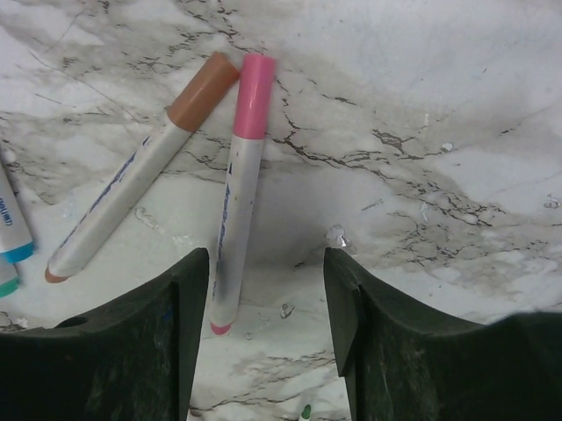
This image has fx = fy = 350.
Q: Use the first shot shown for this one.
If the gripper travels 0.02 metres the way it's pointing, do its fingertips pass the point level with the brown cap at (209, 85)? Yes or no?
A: No
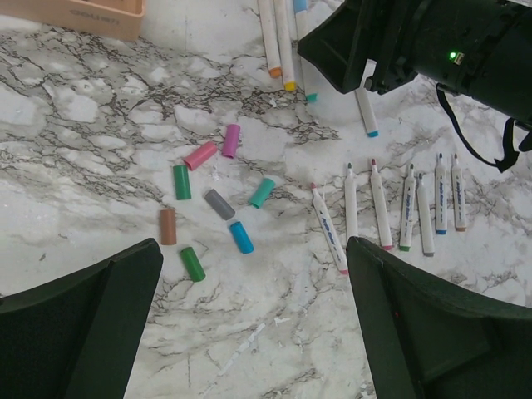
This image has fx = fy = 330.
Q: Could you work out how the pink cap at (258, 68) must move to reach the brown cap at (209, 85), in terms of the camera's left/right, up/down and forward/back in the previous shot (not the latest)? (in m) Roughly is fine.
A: 0.02 metres left; 0.01 metres down; 0.00 metres forward
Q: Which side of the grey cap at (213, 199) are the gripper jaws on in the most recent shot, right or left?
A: Right
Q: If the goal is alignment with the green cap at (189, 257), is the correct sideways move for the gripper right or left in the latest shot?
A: Left
